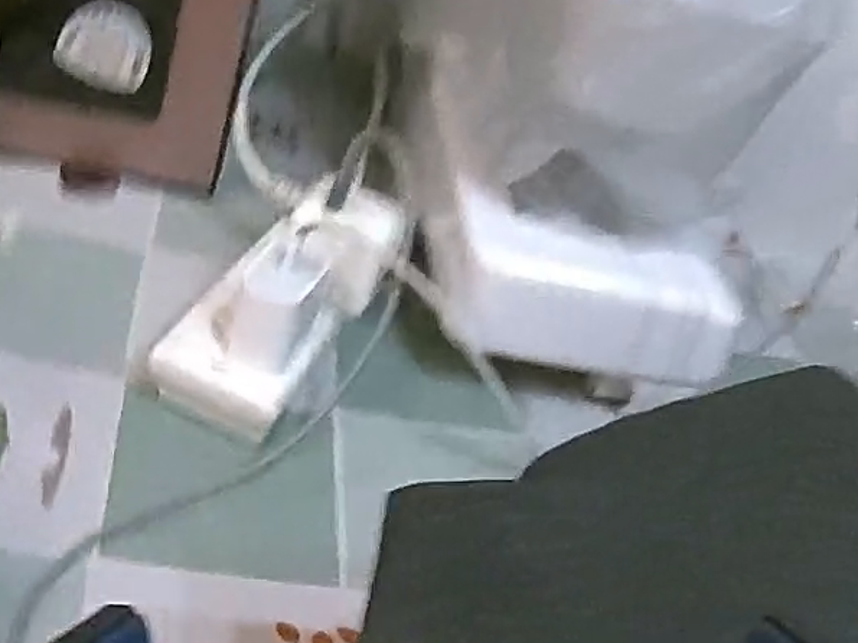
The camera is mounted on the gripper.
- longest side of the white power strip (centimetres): 13
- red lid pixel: no red lid in this image
